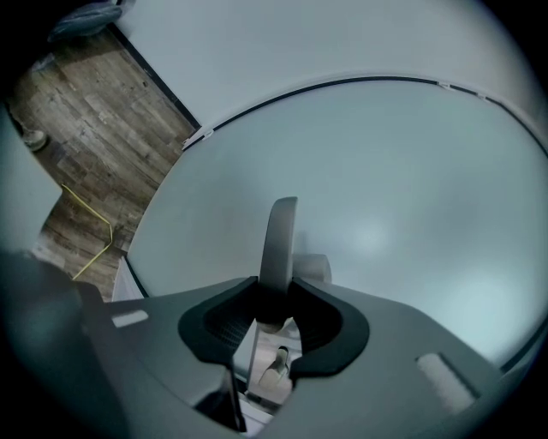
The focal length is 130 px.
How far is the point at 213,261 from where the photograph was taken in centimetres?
21.5

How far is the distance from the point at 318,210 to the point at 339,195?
3.8cm

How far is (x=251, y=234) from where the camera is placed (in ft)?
0.682

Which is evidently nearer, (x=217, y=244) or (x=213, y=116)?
(x=217, y=244)

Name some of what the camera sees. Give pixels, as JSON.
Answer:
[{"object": "handle", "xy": [279, 244]}]

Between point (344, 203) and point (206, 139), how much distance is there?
797mm

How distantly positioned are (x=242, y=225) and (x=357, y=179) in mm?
201

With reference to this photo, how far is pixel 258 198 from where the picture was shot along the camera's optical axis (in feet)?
0.772

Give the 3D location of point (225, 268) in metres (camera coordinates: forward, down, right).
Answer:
(0.199, 0.084, -0.082)

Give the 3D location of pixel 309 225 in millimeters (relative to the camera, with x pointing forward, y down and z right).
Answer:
(174, 9, 47)

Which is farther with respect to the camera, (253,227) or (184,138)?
(184,138)

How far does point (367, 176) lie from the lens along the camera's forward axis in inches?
6.49

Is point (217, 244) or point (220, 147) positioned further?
point (220, 147)

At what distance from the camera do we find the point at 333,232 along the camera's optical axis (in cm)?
15.6

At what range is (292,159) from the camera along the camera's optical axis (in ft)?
0.799

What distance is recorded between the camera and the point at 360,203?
0.155 meters

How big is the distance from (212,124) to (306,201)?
0.862m

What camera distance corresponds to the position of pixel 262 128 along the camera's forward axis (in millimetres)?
372
